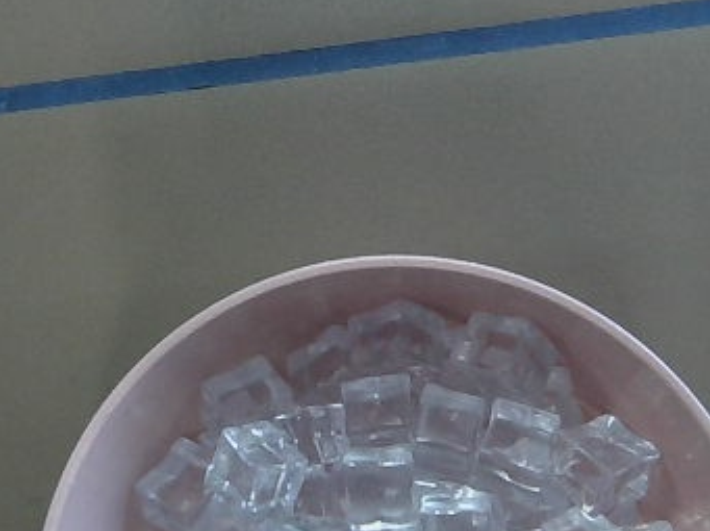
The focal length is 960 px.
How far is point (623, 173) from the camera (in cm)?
36.0
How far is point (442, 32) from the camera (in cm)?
36.8
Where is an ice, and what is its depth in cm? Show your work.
Pixel: (169, 490)
Edges: (149, 519), (209, 455)
Size in pixels = sqrt((209 - 149)**2 + (519 - 455)**2) = 88 px
True size ~ 2.8 cm
Depth = focal length * true size / size in pixels = 960 * 2.8 / 88 = 30.5 cm
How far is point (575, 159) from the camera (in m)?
0.361
